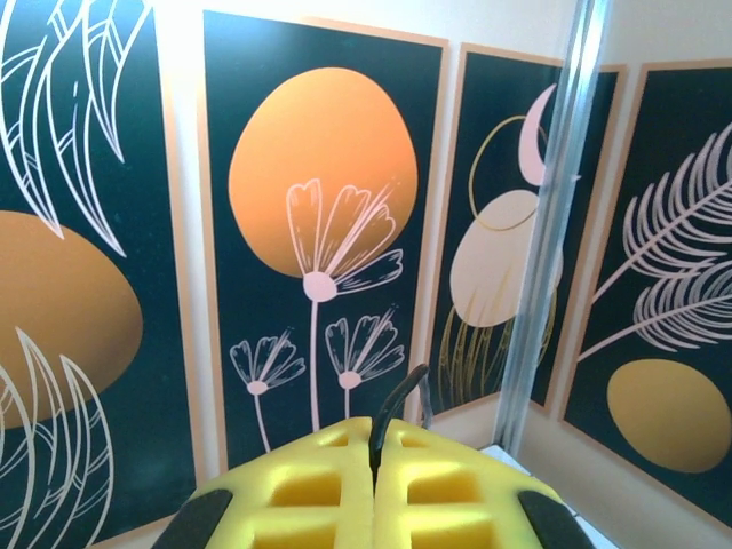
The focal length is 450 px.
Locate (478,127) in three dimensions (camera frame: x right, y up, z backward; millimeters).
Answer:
(169, 220, -663)

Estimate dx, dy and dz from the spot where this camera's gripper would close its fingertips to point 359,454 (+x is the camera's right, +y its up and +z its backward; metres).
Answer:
(-0.002, 0.004, 0.017)

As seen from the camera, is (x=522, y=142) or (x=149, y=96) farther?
(x=522, y=142)

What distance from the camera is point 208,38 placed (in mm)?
443

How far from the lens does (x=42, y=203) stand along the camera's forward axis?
417mm

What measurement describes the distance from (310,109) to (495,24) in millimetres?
304

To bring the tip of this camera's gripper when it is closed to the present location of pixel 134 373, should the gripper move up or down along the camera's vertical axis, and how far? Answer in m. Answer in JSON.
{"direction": "down", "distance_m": 0.076}

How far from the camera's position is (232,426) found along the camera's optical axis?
60.9 centimetres

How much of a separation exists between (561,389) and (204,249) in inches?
27.33

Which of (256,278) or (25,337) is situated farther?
(256,278)

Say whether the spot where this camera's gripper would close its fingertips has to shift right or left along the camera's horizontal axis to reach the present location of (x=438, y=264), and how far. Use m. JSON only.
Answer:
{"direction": "right", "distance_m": 0.117}

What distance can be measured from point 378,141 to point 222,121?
0.199 metres

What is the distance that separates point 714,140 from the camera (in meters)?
0.590

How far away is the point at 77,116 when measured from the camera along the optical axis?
408 millimetres

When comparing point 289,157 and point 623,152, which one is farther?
point 623,152

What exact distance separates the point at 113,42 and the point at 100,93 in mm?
46

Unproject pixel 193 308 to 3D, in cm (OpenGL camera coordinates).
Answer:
(-19.9, -3.6, -52.7)

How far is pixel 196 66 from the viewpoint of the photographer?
1.462 feet

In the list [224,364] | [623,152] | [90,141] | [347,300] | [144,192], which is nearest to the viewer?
[90,141]

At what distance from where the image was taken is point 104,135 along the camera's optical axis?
1.393ft

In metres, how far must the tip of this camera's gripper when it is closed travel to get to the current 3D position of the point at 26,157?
0.452

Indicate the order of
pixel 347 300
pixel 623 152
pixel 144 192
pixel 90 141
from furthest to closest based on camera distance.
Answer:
pixel 623 152 → pixel 347 300 → pixel 144 192 → pixel 90 141

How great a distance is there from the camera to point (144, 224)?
0.469 metres

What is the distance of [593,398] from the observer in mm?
797

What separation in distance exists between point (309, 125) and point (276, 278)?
19.0 centimetres

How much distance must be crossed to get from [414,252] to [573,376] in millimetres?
407

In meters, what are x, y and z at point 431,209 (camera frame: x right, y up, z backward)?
(0.100, 0.099, -0.670)
